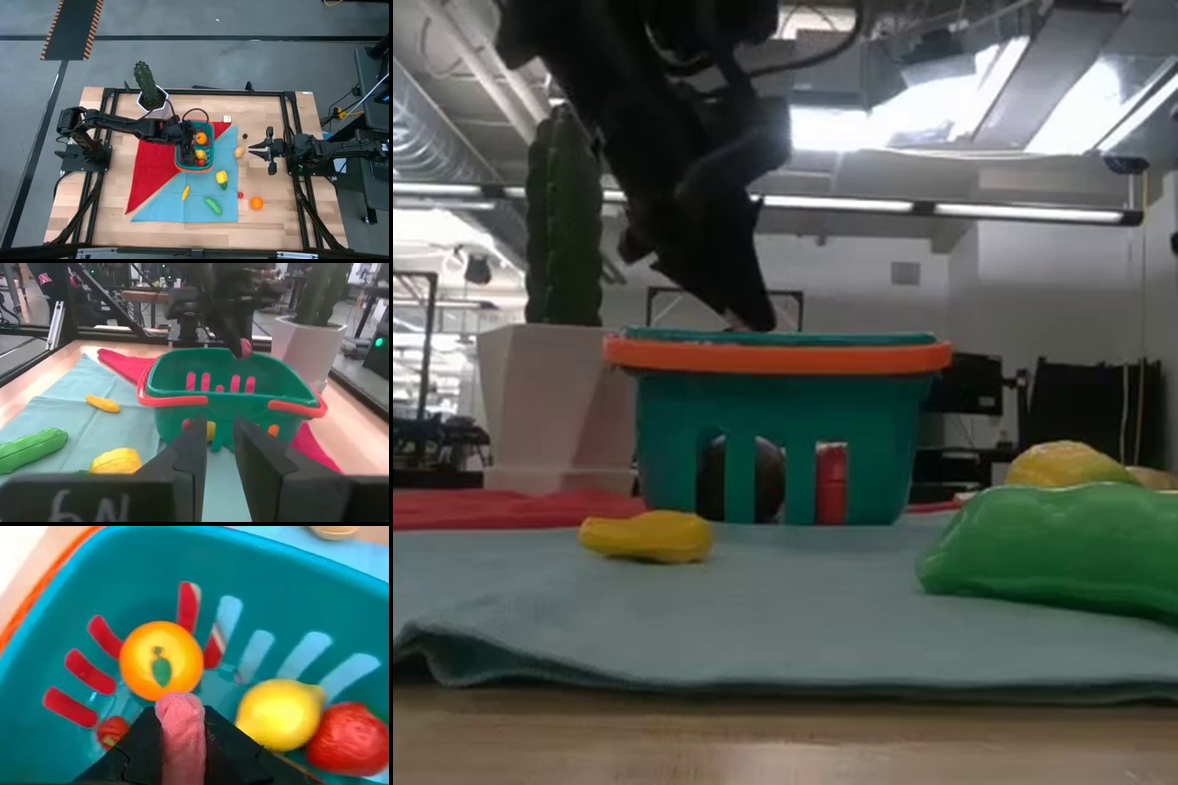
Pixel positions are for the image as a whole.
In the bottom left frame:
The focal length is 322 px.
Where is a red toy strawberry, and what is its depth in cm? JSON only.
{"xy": [352, 737], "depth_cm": 17.6}
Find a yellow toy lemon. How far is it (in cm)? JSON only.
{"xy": [279, 714], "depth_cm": 18.3}
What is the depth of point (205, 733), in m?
0.087
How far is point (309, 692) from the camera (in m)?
0.191
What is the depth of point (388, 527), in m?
0.264
